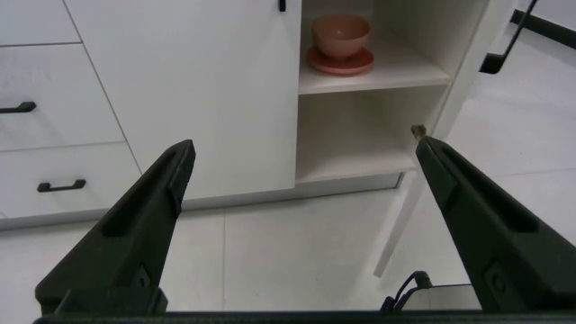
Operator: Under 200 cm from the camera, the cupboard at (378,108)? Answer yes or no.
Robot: Yes.
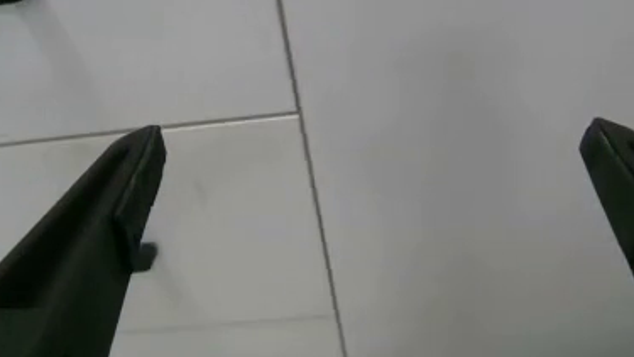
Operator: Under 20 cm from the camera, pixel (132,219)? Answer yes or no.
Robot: Yes.
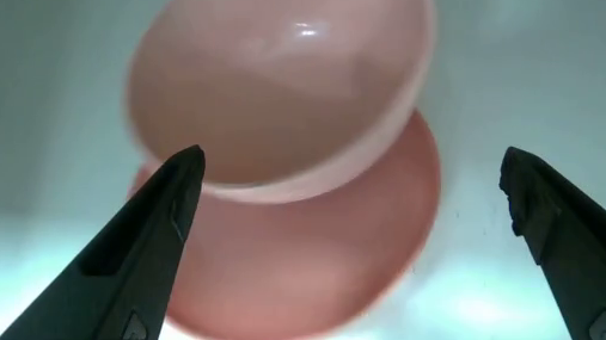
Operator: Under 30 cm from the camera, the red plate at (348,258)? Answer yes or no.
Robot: Yes.
